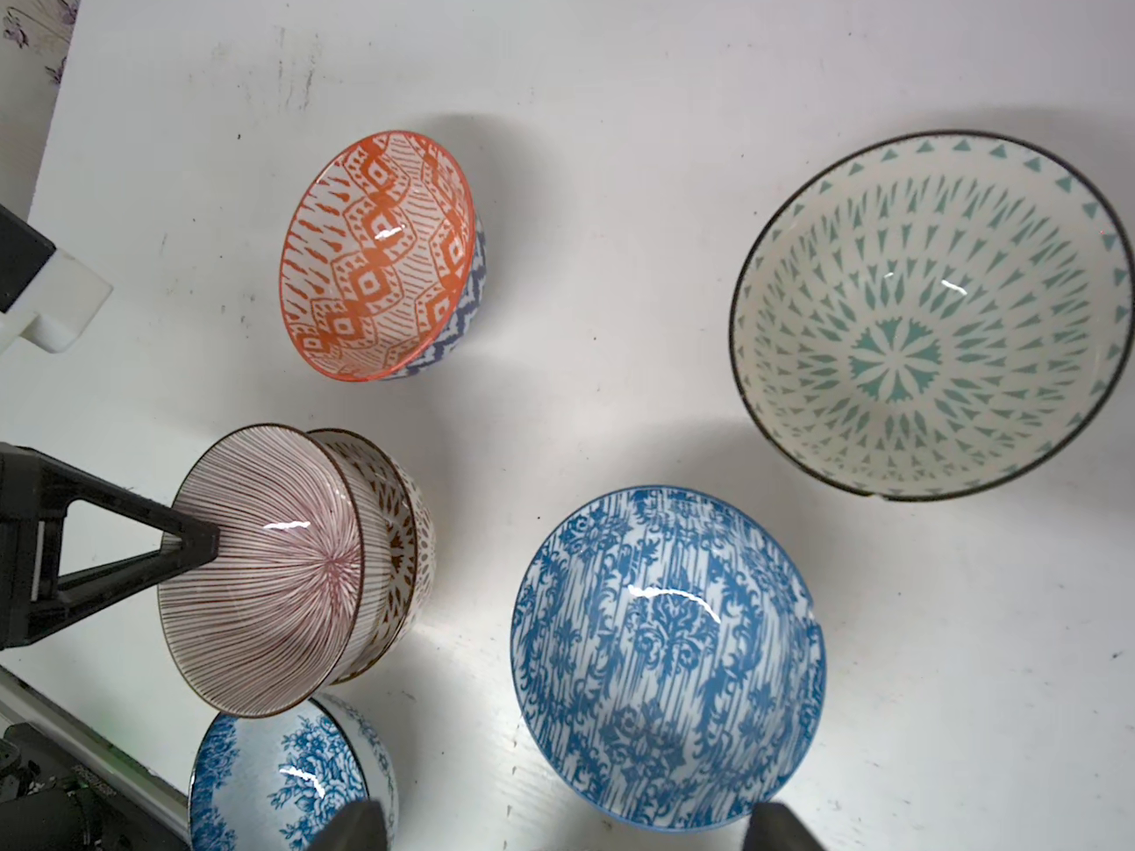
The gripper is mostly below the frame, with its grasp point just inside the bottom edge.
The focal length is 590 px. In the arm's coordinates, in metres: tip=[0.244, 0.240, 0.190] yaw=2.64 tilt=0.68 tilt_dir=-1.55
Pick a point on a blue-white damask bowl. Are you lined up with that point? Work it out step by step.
Blue-white damask bowl: pixel (667, 634)
Going straight down, the gripper lands at: (703, 668)
Error right in the picture ≈ -0.016 m
Error up in the picture ≈ 0.013 m
Picture right, in the arm's axes = (cos(yaw), sin(yaw)) = (cos(2.64), sin(2.64)) = (-0.877, 0.481)
Picture up, in the arm's axes = (-sin(yaw), cos(yaw)) = (-0.481, -0.877)
Move = error right × picture right + error up × picture up = -0.016 × (-0.877, 0.481) + 0.013 × (-0.481, -0.877) = (0.008, -0.019) m
Goal = tip + move = (0.244, 0.240) + (0.008, -0.019) = (0.252, 0.221) m
Distance to move = √(0.008² + (-0.019)²) = 0.021 m
Lined up (within 0.02 m)? 0.021 ≥ 0.02, so no
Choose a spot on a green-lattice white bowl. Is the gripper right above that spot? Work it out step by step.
Green-lattice white bowl: pixel (936, 309)
Going straight down, the gripper lands at: (703, 668)
Error right in the picture ≈ 0.094 m
Error up in the picture ≈ 0.136 m
Picture right, in the arm's axes = (cos(yaw), sin(yaw)) = (cos(2.64), sin(2.64)) = (-0.877, 0.481)
Picture up, in the arm's axes = (-sin(yaw), cos(yaw)) = (-0.481, -0.877)
Move = error right × picture right + error up × picture up = 0.094 × (-0.877, 0.481) + 0.136 × (-0.481, -0.877) = (-0.148, -0.074) m
Goal = tip + move = (0.244, 0.240) + (-0.148, -0.074) = (0.096, 0.166) m
Distance to move = √((-0.148)² + (-0.074)²) = 0.165 m
Lined up (within 0.02 m)? 0.165 ≥ 0.02, so no
